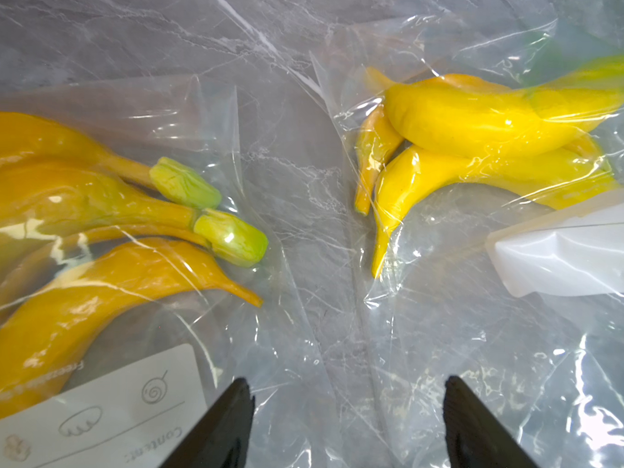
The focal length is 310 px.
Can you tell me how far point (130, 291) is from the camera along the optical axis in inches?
6.26

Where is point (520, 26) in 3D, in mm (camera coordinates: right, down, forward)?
(176, -164, 231)

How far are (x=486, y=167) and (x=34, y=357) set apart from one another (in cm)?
23.6

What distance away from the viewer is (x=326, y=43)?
8.83 inches

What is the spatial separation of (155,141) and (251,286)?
10.7 cm

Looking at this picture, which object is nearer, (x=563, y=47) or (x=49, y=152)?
(x=49, y=152)

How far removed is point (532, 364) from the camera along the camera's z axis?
18.6cm

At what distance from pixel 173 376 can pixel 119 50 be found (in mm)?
202

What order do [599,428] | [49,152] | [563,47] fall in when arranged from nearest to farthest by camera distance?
[49,152] < [599,428] < [563,47]

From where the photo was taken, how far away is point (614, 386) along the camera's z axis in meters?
0.18

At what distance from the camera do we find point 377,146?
0.617ft

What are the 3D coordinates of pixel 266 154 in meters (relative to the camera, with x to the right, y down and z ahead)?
(-0.029, -0.050, 0.209)

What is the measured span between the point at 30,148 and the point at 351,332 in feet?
0.58

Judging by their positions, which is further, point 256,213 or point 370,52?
point 370,52

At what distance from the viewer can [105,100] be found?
21.3cm

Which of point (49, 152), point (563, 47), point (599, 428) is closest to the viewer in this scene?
point (49, 152)

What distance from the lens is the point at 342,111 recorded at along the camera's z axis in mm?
215

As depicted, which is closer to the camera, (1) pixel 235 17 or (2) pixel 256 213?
(2) pixel 256 213

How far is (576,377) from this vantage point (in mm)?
185

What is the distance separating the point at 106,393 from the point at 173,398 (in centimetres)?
2.5

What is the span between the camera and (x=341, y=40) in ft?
0.74

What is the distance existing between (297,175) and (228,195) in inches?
1.80

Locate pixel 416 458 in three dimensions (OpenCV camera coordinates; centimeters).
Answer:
(6.2, 12.2, 17.8)
